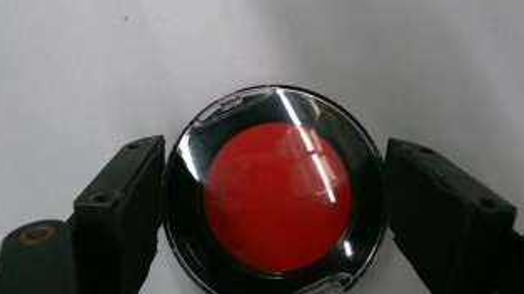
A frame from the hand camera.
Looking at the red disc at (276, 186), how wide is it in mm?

33 mm

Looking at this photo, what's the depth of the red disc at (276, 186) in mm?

83 mm

